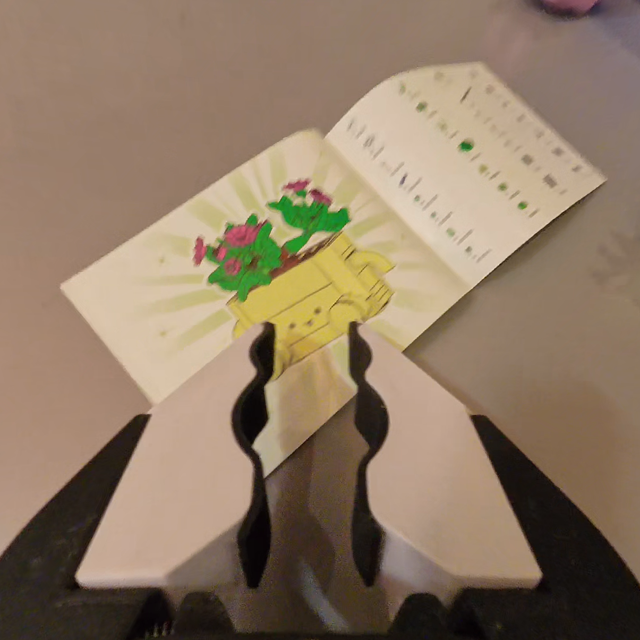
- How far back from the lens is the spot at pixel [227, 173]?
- Approx. 8.2 in
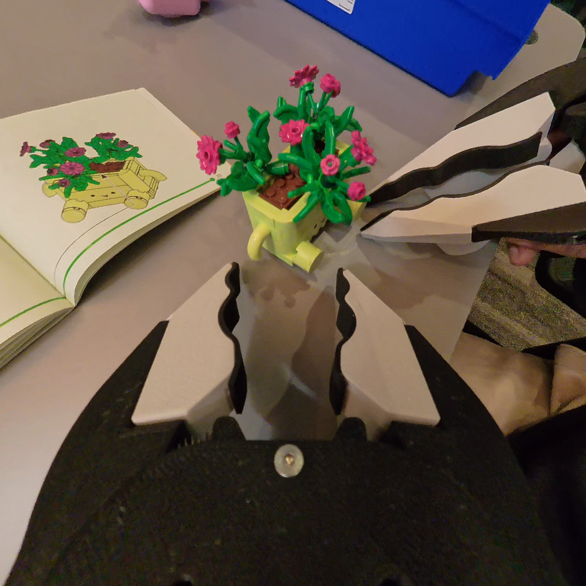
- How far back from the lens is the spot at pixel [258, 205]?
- Approx. 4.9 in
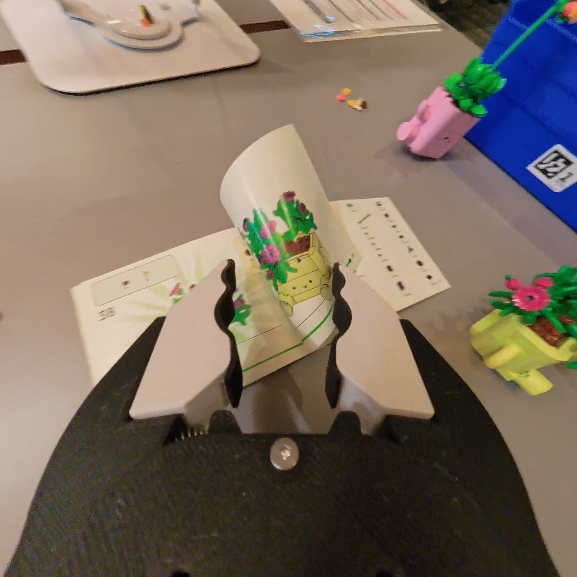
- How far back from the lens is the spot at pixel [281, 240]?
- Approx. 5.2 in
